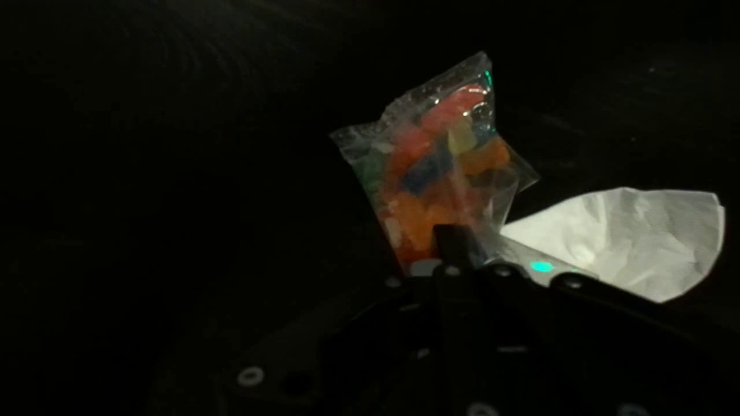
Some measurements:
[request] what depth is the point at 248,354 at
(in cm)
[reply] Looks like 9.2 centimetres.
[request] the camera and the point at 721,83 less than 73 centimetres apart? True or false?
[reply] true
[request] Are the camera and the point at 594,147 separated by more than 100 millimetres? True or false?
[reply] true
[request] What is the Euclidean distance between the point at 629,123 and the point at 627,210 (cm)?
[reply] That's roughly 6.4 centimetres.
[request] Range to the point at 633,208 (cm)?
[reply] Close to 31.1 centimetres.
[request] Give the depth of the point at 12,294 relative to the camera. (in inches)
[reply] Estimated at 12.7 inches.
